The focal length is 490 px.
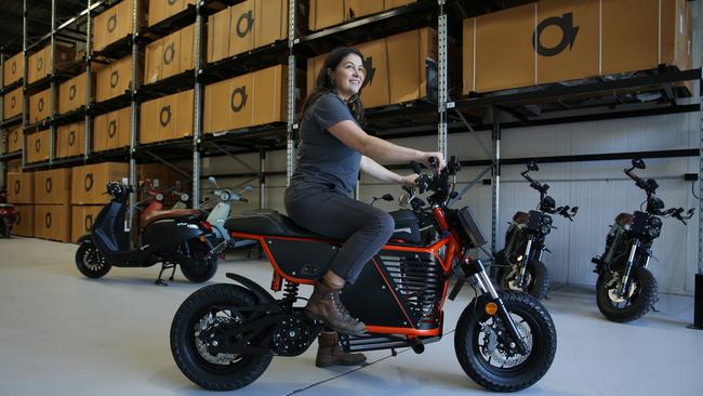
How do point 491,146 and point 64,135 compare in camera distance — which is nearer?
point 491,146

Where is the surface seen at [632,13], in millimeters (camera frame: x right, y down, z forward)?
(1756, -1154, 3037)

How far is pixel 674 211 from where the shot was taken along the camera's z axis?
310 cm

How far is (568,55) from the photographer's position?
3264 mm

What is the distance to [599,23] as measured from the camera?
3.15 metres

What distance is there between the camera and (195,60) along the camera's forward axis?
5895mm

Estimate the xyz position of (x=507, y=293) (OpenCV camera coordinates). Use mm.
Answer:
(602, 369, 1870)

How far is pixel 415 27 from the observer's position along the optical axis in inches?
186

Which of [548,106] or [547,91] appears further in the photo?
[548,106]

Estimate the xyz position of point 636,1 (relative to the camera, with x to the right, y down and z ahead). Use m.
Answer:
(1.77, -1.22, 3.01)

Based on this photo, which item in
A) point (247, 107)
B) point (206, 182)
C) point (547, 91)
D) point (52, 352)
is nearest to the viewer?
point (52, 352)

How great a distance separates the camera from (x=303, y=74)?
17.1ft

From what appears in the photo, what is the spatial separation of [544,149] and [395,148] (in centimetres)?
316

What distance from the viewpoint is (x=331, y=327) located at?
5.64 ft

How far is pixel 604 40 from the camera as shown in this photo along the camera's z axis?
314 centimetres

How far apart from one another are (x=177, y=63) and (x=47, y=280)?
10.2 feet

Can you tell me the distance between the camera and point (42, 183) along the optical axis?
8750mm

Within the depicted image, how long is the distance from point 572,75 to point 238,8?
12.2 ft

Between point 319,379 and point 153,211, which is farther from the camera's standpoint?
point 153,211

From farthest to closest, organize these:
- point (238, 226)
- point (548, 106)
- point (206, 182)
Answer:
point (206, 182), point (548, 106), point (238, 226)

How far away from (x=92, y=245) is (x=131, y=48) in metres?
3.80

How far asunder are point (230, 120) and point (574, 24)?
3.57 m

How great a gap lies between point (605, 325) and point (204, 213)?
320 centimetres
